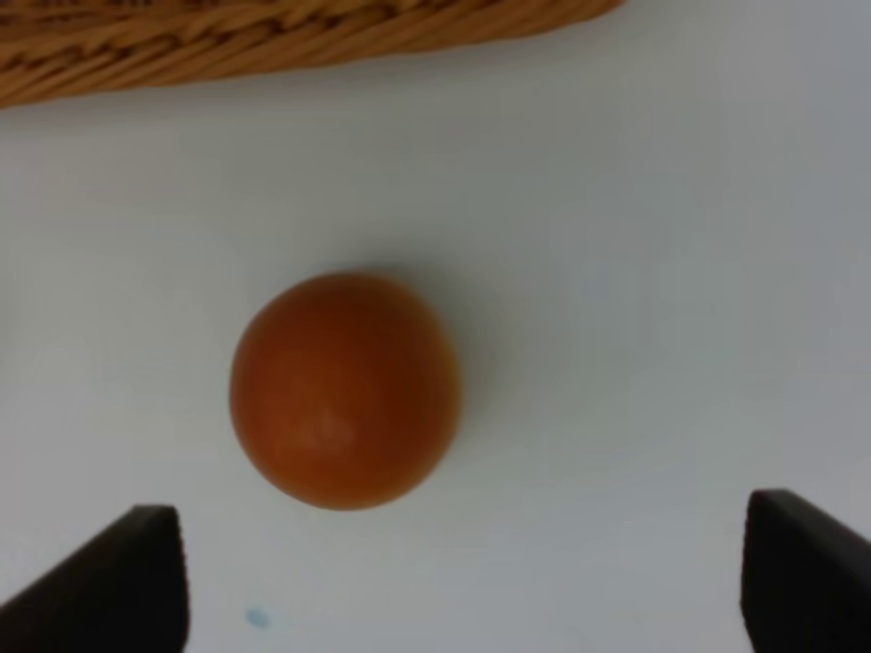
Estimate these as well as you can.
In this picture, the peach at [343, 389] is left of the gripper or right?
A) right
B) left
B) left
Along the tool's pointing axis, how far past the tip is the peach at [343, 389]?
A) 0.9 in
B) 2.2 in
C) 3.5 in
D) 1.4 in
C) 3.5 in
